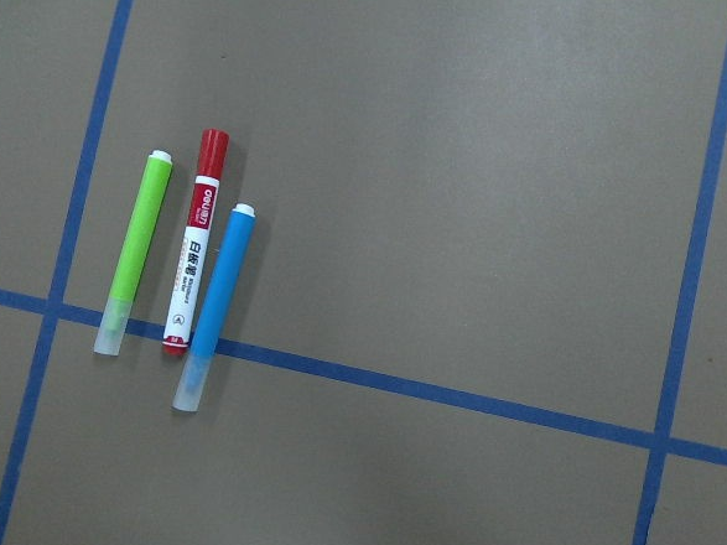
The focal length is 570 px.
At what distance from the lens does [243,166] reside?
374 mm

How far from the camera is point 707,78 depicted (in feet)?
1.214

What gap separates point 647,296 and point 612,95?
13.1 centimetres

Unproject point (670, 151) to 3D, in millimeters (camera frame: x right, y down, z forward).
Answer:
(197, -77, 367)

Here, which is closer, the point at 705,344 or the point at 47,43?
the point at 705,344

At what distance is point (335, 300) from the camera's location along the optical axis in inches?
14.40

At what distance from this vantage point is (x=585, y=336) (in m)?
0.360

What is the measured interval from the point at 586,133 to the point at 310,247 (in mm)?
192

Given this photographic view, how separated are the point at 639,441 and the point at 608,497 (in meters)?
0.039

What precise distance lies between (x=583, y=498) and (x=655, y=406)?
0.237 ft

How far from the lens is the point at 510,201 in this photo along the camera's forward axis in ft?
1.206

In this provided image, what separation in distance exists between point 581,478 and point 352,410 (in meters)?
0.148

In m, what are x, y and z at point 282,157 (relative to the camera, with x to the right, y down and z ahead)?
(-0.053, -0.075, 0.374)

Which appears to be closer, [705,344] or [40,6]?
[705,344]

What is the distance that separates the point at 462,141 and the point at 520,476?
0.704 ft

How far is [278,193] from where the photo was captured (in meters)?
0.372

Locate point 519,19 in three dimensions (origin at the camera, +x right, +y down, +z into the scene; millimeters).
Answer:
(102, -166, 376)

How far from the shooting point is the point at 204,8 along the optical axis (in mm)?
381

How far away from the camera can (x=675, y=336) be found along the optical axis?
0.359 metres

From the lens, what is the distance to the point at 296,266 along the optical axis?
1.208ft
